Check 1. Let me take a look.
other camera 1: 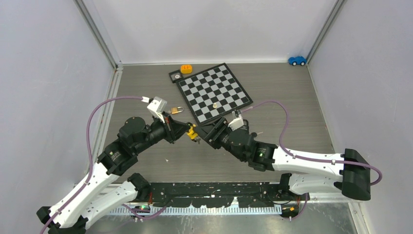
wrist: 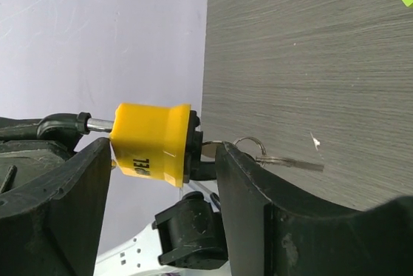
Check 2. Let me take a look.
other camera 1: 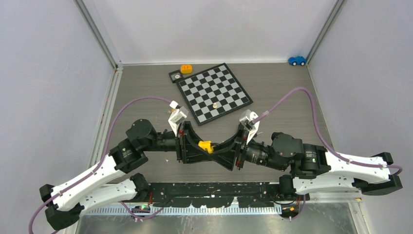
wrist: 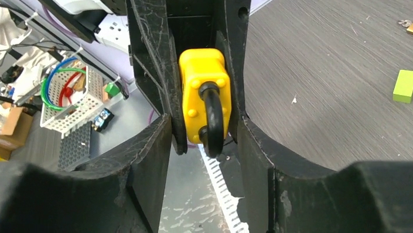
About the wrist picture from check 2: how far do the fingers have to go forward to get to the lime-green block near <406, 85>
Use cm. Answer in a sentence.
That'd be 19.3 centimeters.
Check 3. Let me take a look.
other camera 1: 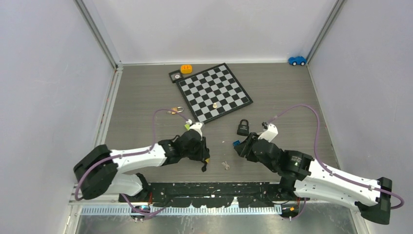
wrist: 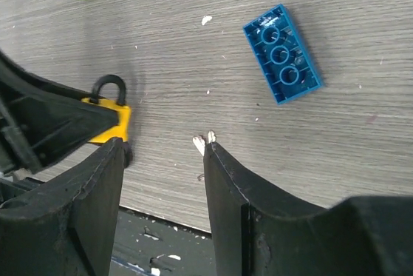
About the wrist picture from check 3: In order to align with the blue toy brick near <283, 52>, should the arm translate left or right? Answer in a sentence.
I'd say right.
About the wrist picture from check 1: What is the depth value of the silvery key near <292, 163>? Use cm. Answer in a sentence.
The silvery key near <292, 163> sits about 39.6 centimeters away.
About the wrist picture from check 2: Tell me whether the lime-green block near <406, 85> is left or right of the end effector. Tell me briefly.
Hmm, right.
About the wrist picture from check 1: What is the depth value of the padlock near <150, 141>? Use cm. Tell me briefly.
Maybe 13.5 centimeters.
